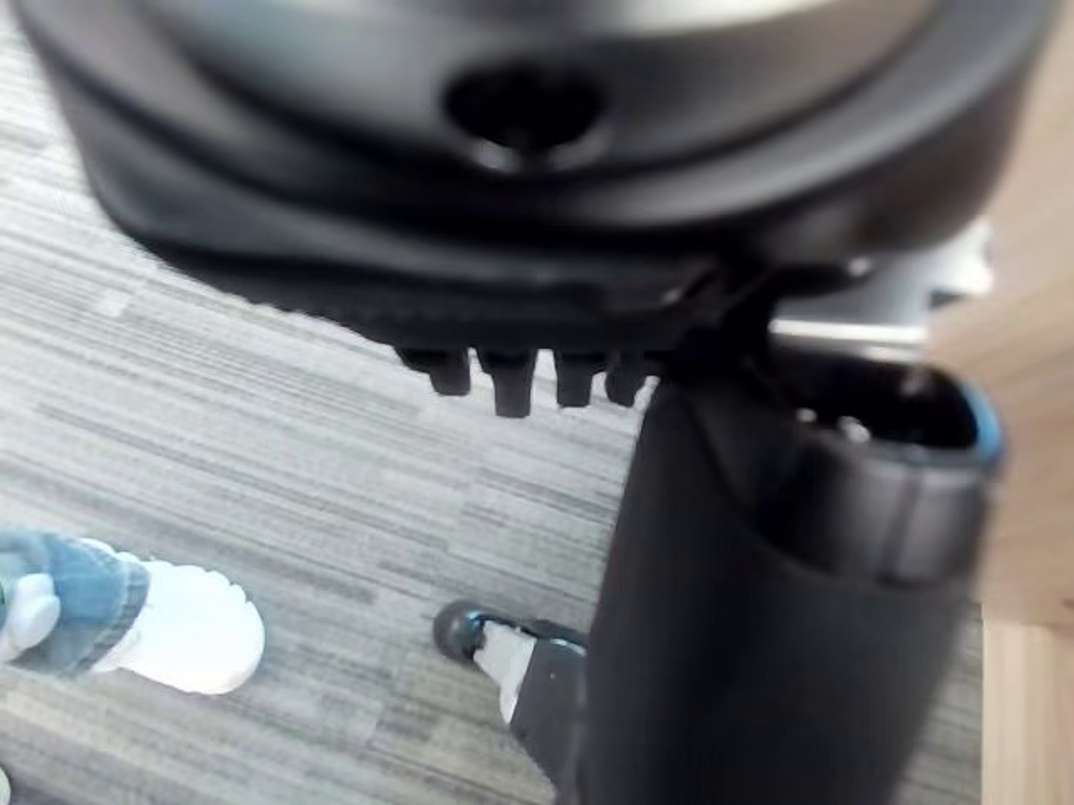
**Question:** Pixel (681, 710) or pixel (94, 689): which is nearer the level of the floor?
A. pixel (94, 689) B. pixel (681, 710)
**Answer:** A

